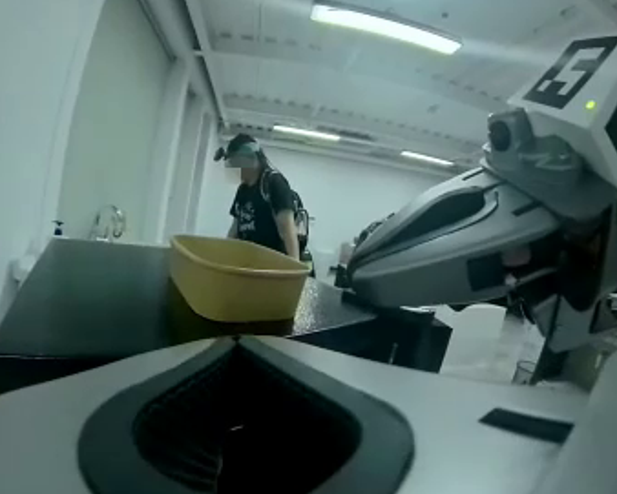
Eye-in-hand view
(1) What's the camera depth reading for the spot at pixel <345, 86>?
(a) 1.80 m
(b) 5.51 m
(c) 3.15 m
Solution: (c) 3.15 m
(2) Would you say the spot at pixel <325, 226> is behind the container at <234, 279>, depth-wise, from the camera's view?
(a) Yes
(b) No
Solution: (a) Yes
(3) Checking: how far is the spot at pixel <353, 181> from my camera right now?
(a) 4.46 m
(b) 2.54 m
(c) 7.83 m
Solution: (a) 4.46 m
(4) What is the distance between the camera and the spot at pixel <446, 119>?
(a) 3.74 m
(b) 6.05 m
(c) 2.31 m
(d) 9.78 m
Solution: (a) 3.74 m
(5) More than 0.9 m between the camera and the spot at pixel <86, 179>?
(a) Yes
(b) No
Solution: (a) Yes
